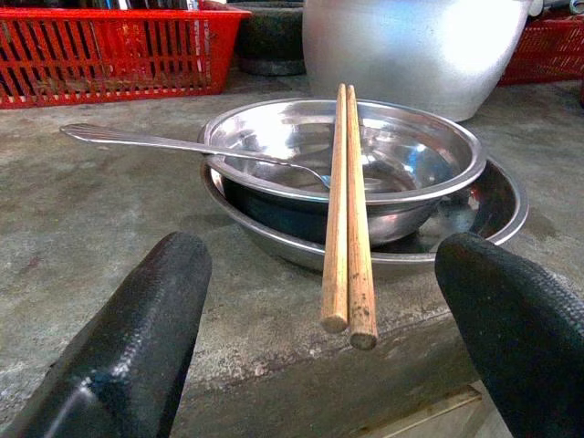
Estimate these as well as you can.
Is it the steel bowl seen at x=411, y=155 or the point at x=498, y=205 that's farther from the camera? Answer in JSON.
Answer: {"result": "steel bowl seen at x=411, y=155"}
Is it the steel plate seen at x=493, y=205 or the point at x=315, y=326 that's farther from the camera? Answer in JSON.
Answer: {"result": "steel plate seen at x=493, y=205"}
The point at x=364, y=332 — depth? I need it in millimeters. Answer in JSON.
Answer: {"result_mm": 80}
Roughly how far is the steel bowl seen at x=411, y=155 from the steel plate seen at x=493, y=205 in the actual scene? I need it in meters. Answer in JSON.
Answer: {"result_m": 0.061}
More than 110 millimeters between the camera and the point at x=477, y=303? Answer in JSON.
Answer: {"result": false}
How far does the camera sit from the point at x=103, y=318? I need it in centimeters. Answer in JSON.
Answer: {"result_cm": 6.2}
